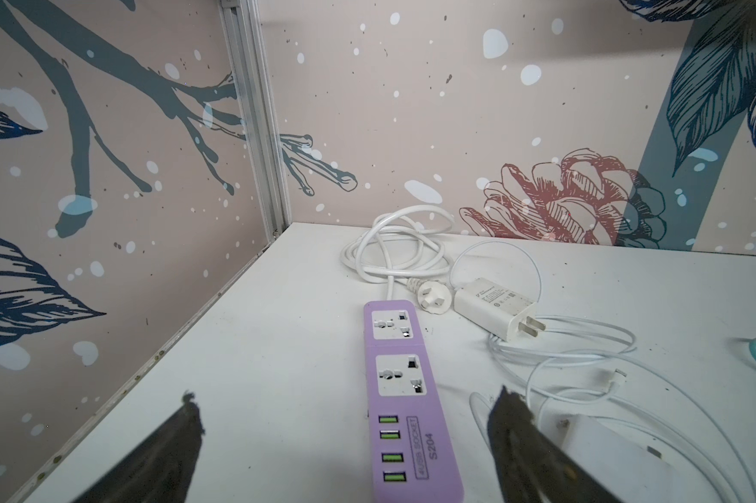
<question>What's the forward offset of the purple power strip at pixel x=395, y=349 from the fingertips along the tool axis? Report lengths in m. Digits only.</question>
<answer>0.114</answer>
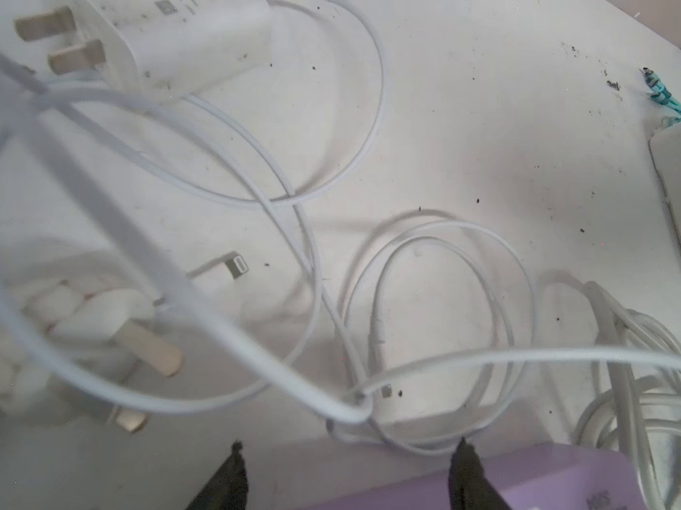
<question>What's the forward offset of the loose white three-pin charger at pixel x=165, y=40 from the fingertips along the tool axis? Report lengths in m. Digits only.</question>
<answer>0.062</answer>
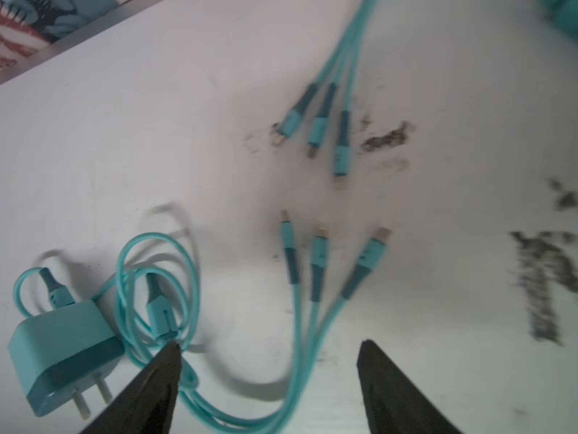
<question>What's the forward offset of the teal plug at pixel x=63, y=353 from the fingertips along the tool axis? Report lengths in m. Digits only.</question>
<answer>0.032</answer>
